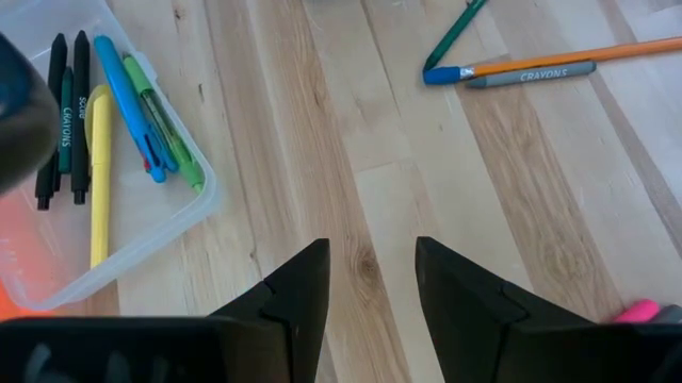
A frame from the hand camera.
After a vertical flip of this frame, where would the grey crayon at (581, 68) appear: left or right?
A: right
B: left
A: right
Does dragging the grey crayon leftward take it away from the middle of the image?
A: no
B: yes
A: no
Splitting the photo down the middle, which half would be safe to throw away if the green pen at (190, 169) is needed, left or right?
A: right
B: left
A: right
